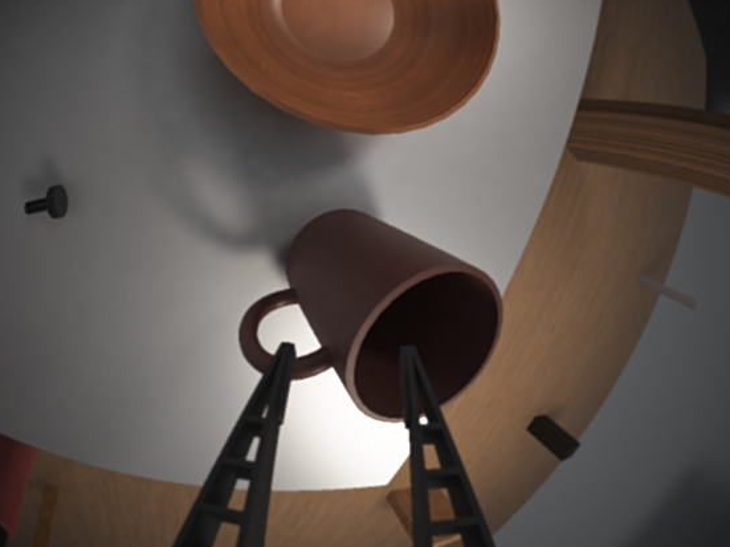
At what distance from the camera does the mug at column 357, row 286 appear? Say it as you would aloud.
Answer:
twelve centimetres
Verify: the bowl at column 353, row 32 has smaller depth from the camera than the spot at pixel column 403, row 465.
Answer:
yep
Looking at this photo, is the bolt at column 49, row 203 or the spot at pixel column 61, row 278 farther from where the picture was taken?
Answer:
the spot at pixel column 61, row 278
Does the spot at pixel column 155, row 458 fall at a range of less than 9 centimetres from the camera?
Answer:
nope
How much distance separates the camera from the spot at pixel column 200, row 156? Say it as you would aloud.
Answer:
sixteen centimetres
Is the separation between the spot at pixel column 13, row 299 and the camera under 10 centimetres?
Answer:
nope
